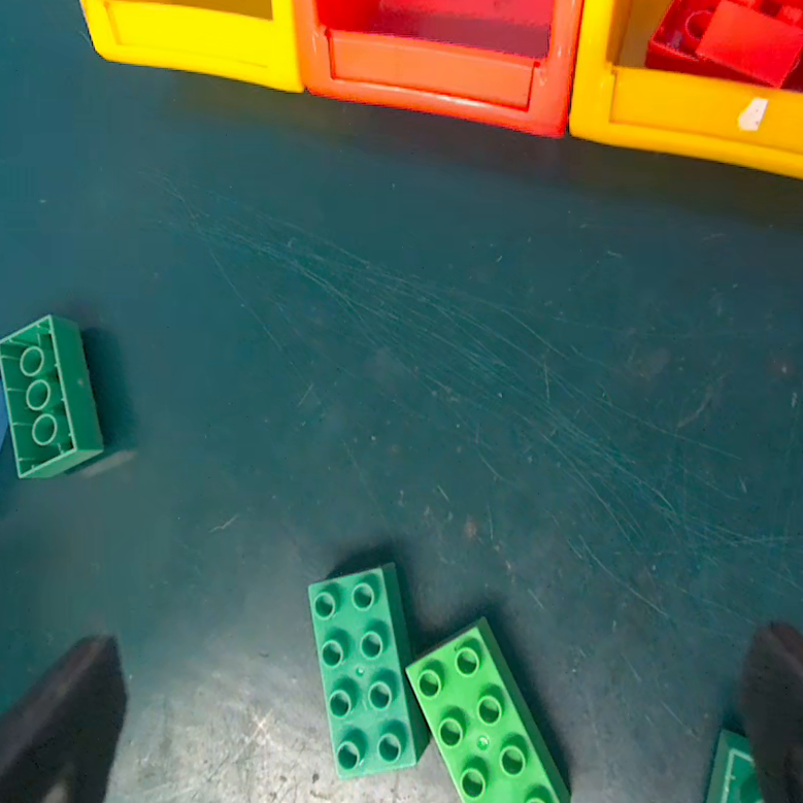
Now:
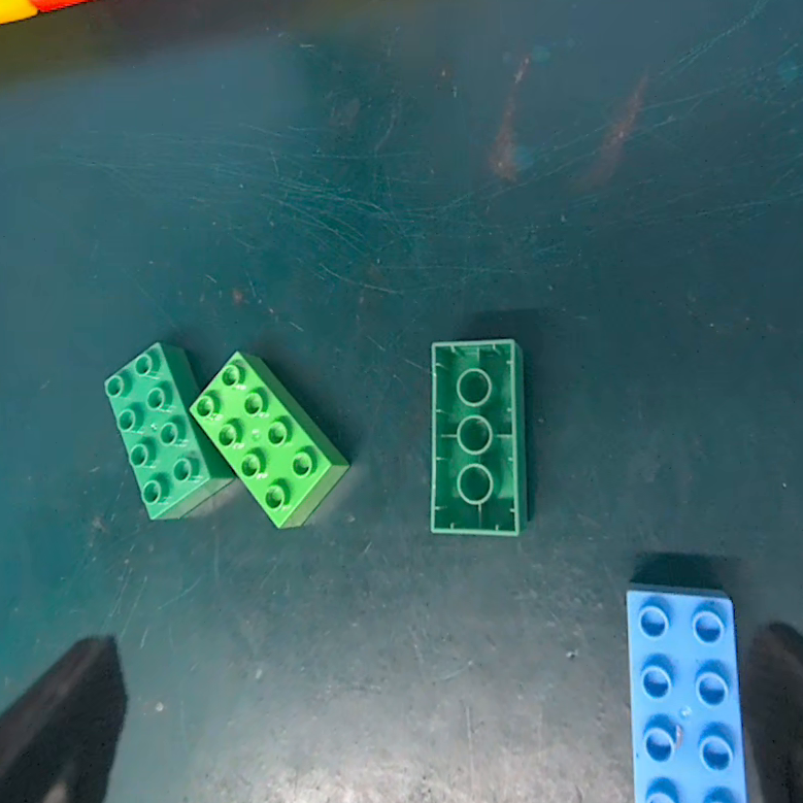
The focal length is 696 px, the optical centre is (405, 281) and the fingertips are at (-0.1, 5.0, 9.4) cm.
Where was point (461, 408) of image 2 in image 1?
out of view
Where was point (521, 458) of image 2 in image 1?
out of view
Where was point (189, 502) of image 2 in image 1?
[382, 773]
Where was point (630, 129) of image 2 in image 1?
out of view
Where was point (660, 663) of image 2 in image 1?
out of view
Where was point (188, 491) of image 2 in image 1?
[387, 767]
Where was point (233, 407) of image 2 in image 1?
[460, 694]
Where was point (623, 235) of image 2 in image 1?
out of view
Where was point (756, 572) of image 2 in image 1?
out of view
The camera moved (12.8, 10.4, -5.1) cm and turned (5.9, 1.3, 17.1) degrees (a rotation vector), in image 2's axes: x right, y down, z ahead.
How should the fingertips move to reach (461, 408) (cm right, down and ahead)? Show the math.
Match in image 1: out of view, so can't triangulate
Depth by eye: about 26.0 cm
Right of the camera: about 2.1 cm
Down from the camera: about 4.5 cm
Offset = (right, down, depth) - fingertips = (2.1, 4.5, 26.0) - (-0.1, 5.0, 9.4) = (2.2, -0.5, 16.6) cm
Between the fingers? no
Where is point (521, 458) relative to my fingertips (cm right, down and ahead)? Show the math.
Match in image 1: out of view, so can't triangulate
Depth by eye: about 25.2 cm
Right of the camera: about 4.2 cm
Down from the camera: about 6.0 cm
Offset = (right, down, depth) - fingertips = (4.2, 6.0, 25.2) - (-0.1, 5.0, 9.4) = (4.3, 1.0, 15.8) cm
Between the fingers? no
